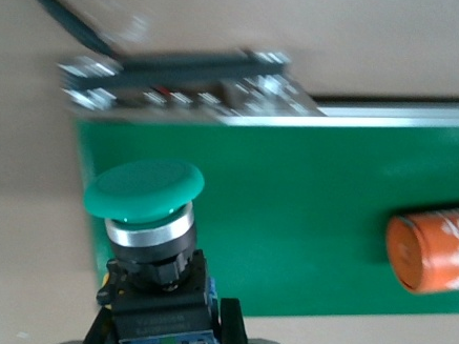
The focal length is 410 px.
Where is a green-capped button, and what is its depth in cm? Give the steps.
Location: (146, 189)
Endpoints: (86, 190), (201, 190)
Size in the image = 201 − 86 = 115 px
Physical size ≈ 3.8 cm
Depth = focal length × physical size ÷ size in the image = 410 × 3.8 ÷ 115 = 13.5 cm
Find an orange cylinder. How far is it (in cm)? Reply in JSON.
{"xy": [454, 249], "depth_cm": 22.6}
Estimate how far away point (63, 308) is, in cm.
37.6
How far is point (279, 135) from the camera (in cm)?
21.8
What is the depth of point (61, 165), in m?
0.303
